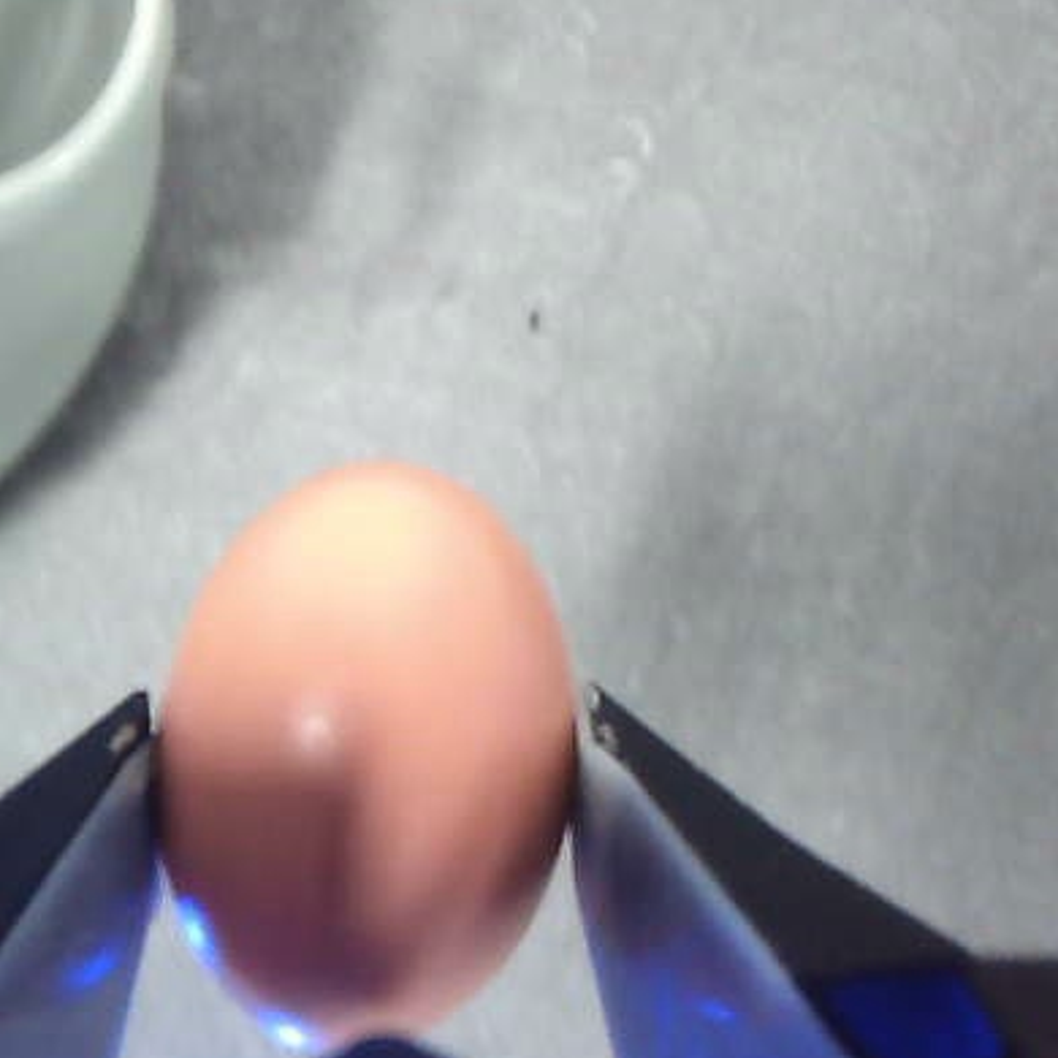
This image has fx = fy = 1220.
required jaw opening for the brown egg located at <364, 747>:
3.9 cm.
